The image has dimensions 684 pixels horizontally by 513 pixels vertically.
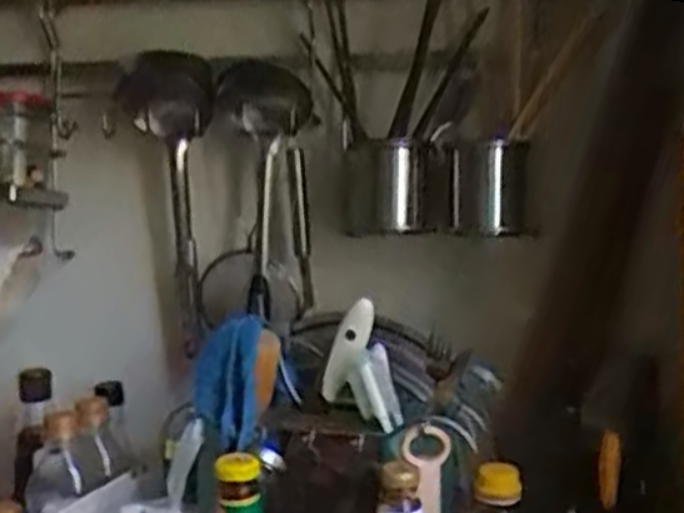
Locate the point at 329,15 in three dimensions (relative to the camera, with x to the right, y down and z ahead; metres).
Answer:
(-0.013, -0.245, 0.950)

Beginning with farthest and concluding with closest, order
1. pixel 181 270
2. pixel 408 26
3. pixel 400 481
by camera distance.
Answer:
pixel 181 270
pixel 408 26
pixel 400 481

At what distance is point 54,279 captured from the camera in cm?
109.5

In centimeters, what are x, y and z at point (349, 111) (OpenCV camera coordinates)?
(0.8, -15.0, 97.0)

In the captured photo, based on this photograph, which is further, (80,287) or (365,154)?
(80,287)

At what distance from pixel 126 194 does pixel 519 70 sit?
1.506 ft

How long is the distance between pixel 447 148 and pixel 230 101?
0.747 feet

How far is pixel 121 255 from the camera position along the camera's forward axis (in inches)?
42.12

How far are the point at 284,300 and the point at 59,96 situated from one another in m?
0.327

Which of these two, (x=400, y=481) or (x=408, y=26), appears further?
(x=408, y=26)

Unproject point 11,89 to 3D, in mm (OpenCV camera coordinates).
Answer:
(-344, -174, 976)

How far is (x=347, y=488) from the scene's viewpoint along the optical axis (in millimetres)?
846

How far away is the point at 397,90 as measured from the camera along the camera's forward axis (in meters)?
0.919

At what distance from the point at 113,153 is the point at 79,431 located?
310mm

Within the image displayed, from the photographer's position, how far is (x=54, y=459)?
3.027 feet

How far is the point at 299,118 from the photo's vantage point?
3.083ft

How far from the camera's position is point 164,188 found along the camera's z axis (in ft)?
3.310

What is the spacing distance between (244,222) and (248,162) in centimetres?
6.5

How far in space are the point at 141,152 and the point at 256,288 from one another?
0.679ft

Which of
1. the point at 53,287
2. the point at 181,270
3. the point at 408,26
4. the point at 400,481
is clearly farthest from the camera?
the point at 53,287

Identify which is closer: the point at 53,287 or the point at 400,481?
the point at 400,481

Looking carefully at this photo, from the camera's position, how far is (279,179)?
38.23 inches

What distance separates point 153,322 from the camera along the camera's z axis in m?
1.058
